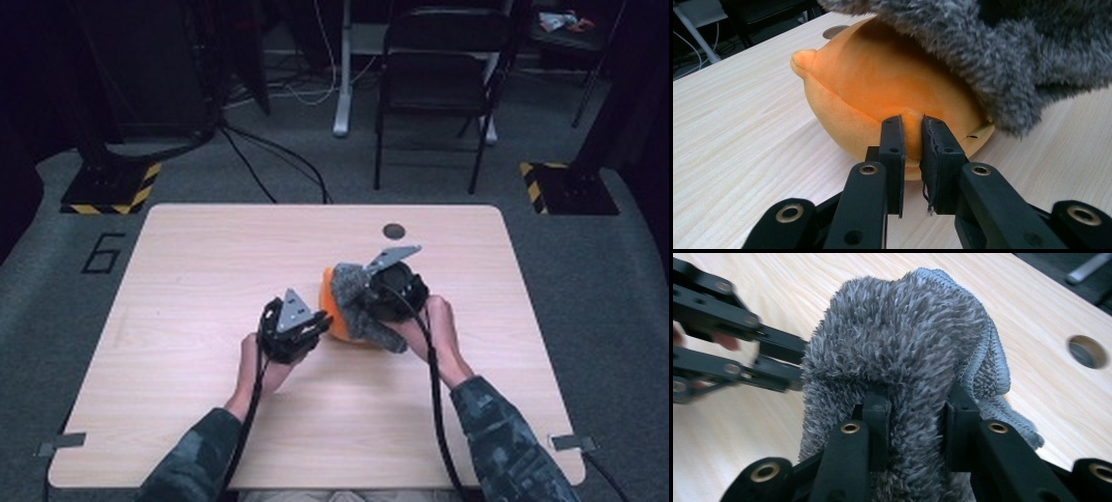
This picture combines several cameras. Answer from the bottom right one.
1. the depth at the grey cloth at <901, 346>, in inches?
Around 3.1 inches
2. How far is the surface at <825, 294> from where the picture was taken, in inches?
Around 11.1 inches
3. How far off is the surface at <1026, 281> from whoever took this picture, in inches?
Around 12.8 inches
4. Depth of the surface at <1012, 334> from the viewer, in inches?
Around 10.9 inches
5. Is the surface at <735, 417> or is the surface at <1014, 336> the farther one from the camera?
The surface at <1014, 336>
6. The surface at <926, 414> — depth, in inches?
Around 3.1 inches
